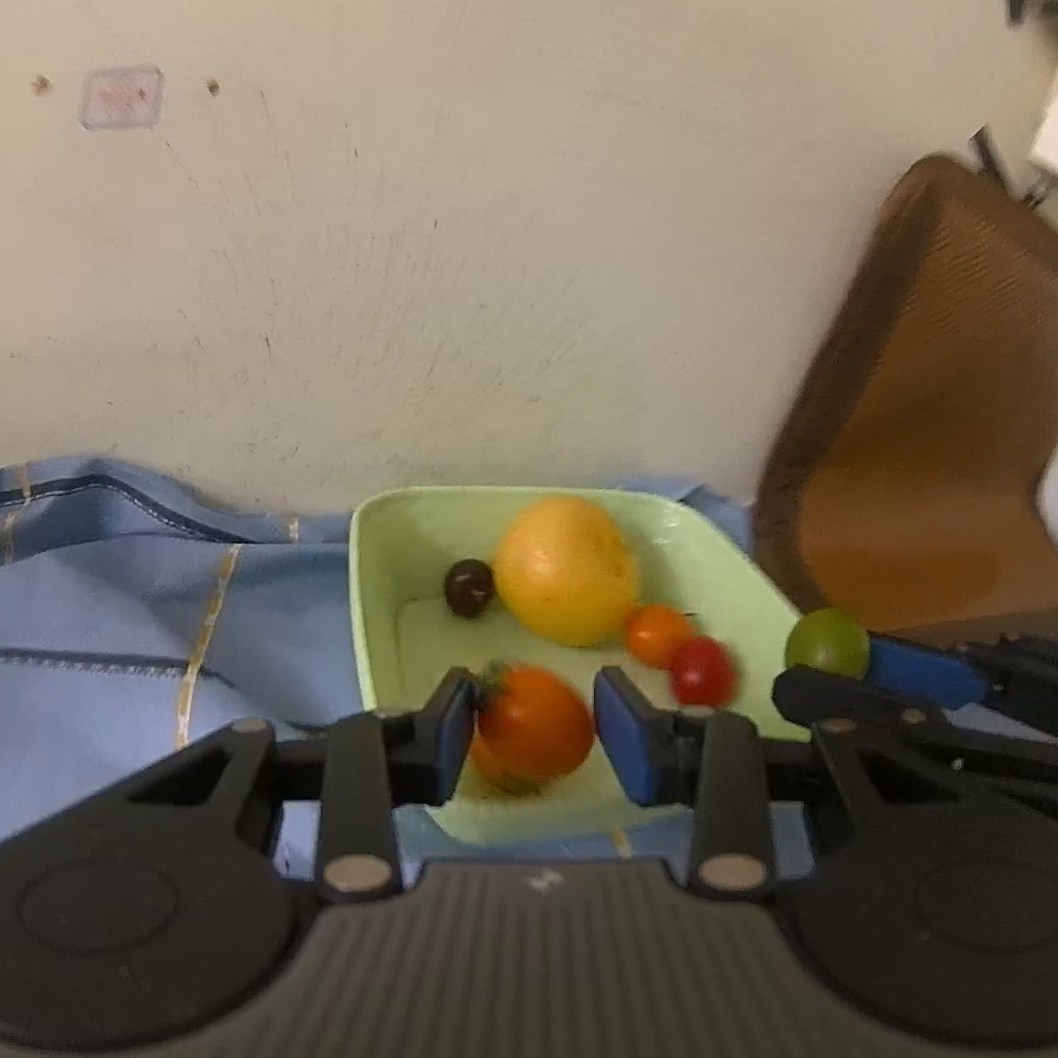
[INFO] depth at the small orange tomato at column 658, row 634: 0.267 meters
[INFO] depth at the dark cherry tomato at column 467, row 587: 0.274 meters
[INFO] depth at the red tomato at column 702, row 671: 0.251 meters
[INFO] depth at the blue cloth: 0.207 meters
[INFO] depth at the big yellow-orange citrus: 0.252 meters
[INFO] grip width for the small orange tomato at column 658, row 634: 0.025 meters
